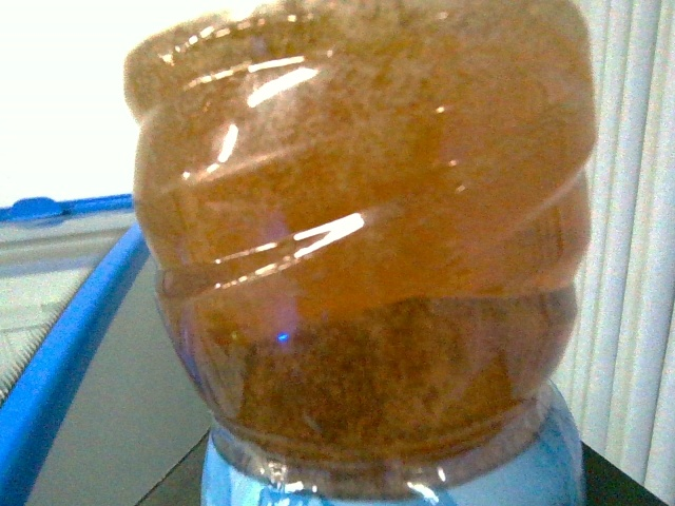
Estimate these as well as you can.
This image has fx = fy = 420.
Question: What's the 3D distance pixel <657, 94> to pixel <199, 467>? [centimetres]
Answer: 39.5 centimetres

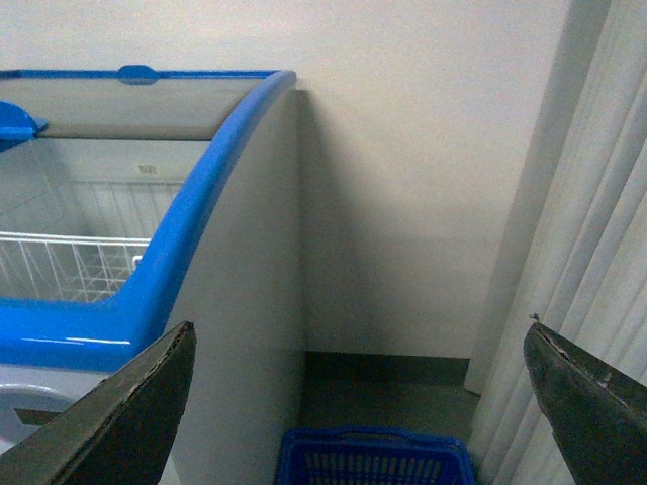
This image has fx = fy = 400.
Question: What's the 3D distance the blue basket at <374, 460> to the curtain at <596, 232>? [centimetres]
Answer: 55.2 centimetres

